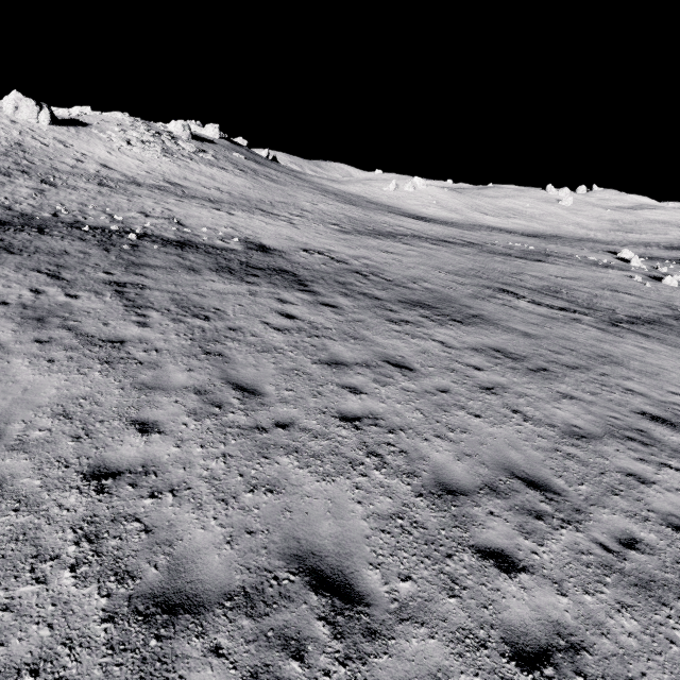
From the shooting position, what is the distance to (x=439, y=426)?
708cm

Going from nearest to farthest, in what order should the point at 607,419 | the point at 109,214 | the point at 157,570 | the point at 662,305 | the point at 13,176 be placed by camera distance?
the point at 157,570
the point at 607,419
the point at 109,214
the point at 662,305
the point at 13,176

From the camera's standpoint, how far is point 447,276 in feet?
63.2

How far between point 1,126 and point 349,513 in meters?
46.6

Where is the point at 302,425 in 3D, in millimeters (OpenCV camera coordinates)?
(-715, 1621, 6445)

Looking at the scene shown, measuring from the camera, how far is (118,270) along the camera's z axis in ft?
39.6

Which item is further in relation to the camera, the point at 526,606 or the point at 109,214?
the point at 109,214

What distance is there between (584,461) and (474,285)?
13036 mm

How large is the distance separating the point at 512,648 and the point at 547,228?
81.9 metres

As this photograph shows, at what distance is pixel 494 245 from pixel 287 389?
1321 inches

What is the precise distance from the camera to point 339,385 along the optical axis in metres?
7.86

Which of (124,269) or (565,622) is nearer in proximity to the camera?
(565,622)

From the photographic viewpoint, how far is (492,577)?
443 centimetres

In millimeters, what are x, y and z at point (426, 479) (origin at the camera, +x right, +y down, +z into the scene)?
(1461, 2358, 5738)

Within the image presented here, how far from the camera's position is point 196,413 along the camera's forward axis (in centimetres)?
627

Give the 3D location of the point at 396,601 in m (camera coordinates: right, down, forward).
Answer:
(0.67, 3.08, 4.00)

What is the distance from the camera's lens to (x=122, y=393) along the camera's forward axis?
6.45 metres

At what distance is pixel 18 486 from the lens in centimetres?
452

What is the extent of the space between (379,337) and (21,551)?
8654mm

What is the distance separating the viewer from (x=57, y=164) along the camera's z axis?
91.7 feet

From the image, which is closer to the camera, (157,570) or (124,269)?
(157,570)

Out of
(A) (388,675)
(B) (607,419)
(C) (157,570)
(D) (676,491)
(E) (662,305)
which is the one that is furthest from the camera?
(E) (662,305)

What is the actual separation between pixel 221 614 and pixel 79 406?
174 inches
